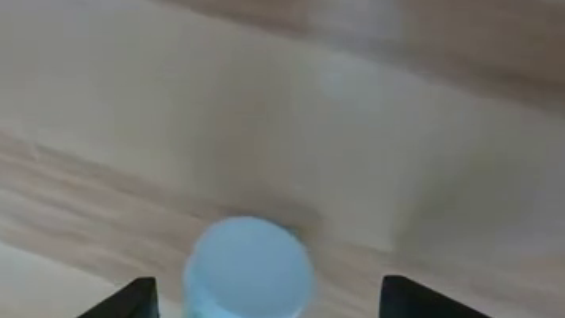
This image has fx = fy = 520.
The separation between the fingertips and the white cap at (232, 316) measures 1.2 centimeters.
